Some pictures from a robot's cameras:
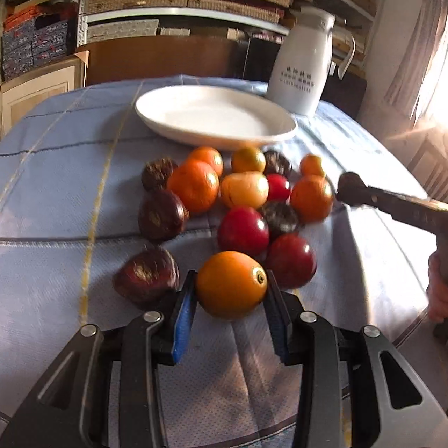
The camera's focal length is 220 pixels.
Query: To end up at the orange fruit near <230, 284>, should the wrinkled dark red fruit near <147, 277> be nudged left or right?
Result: right
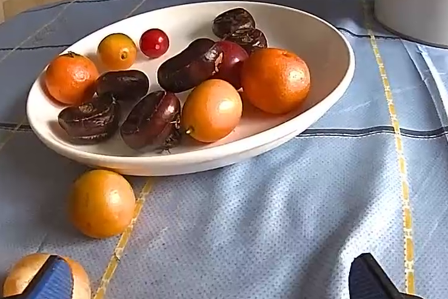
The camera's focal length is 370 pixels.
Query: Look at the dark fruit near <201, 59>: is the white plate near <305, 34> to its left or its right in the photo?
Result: right
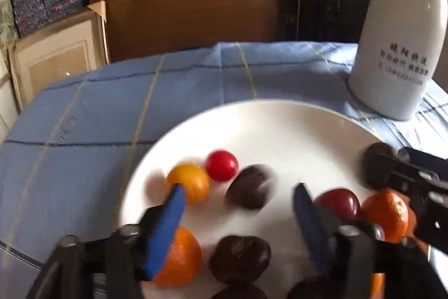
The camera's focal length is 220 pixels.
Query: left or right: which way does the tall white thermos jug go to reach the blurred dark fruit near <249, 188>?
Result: left
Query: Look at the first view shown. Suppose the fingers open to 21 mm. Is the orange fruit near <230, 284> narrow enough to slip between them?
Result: nope
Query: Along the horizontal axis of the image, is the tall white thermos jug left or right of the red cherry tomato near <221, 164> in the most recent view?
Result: right
